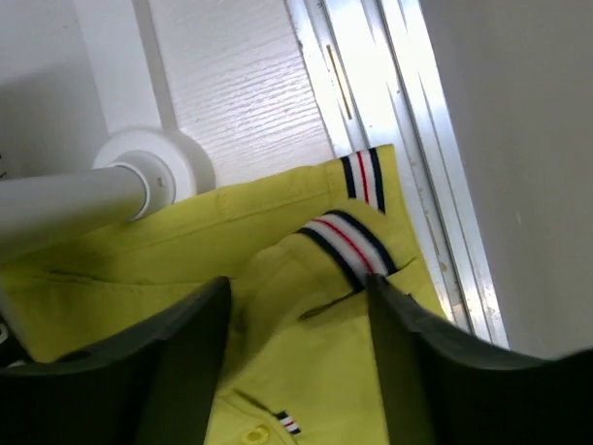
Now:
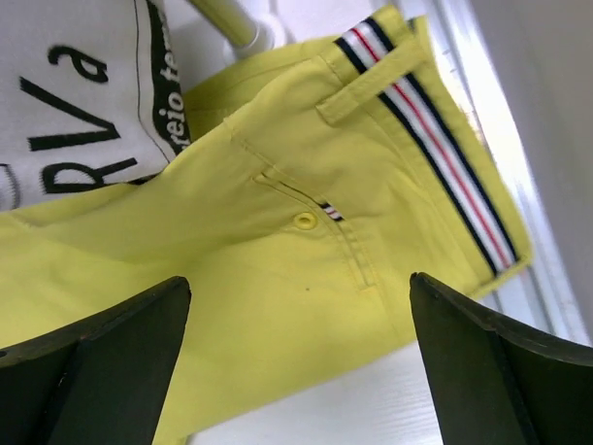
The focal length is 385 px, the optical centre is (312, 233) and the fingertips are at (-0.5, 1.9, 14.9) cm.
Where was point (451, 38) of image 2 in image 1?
[428, 172]
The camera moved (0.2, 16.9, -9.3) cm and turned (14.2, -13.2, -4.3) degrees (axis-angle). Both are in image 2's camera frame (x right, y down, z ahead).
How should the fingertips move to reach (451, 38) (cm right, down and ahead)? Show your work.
Match in image 1: (428, 172)
Lens distortion: small
Without the rotation = (428, 172) rotated by (-14.2, 13.2, 4.3) degrees = (534, 280)
Parallax in y = 280 - 38 = 242 px
Pixels from centre = 280 - 233 = 47 px
Depth = (focal length · move down - pixels from centre · move ahead) / parallax = (385 · 16.9 - 47 · (-9.3)) / 242 = (6506.5 - (-437.1)) / 242 = 6943.6 / 242 = 28.7 cm
Right of the camera ≈ 10.5 cm
Down from the camera ≈ -14.7 cm
From the fingertips = (right, down, depth) - fingertips = (10.5, -14.7, 28.7) - (-0.5, 1.9, 14.9) = (11.0, -16.6, 13.8) cm
Between the fingers? no
